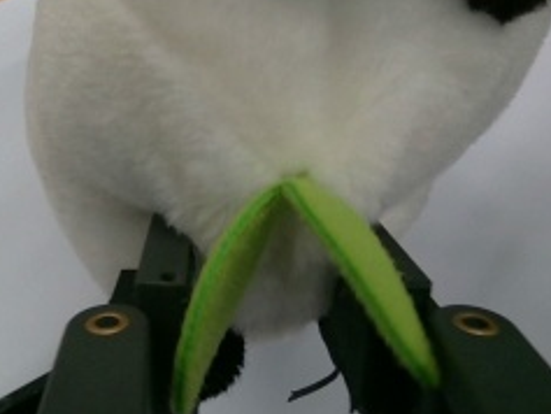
If you measured straight from the green felt leaf at 217,287 to the spot at 480,152 with a ruler, what would you get in centimeters?
Roughly 27.2 cm
Okay, the spot at 103,412 versus the green felt leaf at 217,287: which one's closer to the camera?
The spot at 103,412
Could you estimate how far the spot at 431,36 is from the camera in centimeters?
Roughly 10.2 cm
What is the Euclidean distance between the spot at 494,59 and the spot at 431,36 in centimeters?
Roughly 1.3 cm
ok so the spot at 40,352 and the spot at 491,250, which one is further away from the camera in this shot
The spot at 491,250
Tell me the distance between the spot at 103,412 and the spot at 549,289. Give it in centimeters.
Roughly 26.4 cm
Estimate the camera's range to the spot at 494,59. Give it in centimeters.
Roughly 9.5 cm
